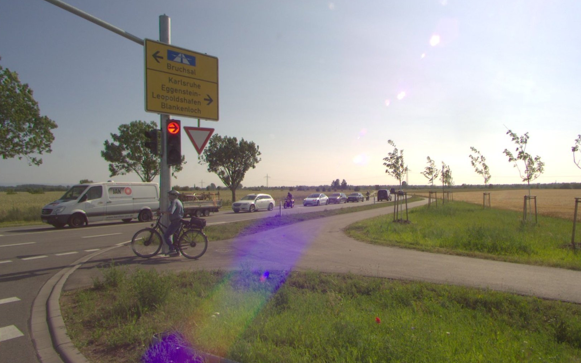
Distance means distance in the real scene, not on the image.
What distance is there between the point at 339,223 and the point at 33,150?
76.6 ft

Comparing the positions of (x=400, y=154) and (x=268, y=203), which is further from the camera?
(x=268, y=203)

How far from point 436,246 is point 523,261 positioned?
2.73 metres

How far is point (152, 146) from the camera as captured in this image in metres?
37.4

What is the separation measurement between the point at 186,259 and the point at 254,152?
1693 inches

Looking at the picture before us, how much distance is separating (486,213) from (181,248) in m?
27.7

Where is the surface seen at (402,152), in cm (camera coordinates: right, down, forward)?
(689, -173, 2121)

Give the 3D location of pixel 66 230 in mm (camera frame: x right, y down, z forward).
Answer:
(-10070, 2136, 16364)

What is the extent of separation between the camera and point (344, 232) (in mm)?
16026

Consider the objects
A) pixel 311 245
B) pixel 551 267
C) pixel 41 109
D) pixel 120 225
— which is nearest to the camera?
pixel 551 267

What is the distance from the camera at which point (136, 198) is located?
20588 millimetres

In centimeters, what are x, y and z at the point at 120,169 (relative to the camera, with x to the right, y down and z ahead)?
(-1840, -124, 3939)

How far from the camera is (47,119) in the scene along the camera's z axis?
30.2 metres

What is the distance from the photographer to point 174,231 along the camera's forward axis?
9.00m

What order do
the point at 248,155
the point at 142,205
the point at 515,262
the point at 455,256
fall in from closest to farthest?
1. the point at 515,262
2. the point at 455,256
3. the point at 142,205
4. the point at 248,155

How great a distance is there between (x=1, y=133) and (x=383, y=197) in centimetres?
4623

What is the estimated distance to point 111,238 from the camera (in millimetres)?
12617

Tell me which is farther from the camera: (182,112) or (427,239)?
(427,239)

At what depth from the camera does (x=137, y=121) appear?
38.6 metres

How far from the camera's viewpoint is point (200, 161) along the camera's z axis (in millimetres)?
48426

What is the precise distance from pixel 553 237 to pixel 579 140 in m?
4.10

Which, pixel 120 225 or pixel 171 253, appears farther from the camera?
pixel 120 225

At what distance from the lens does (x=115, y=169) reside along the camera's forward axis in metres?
37.9
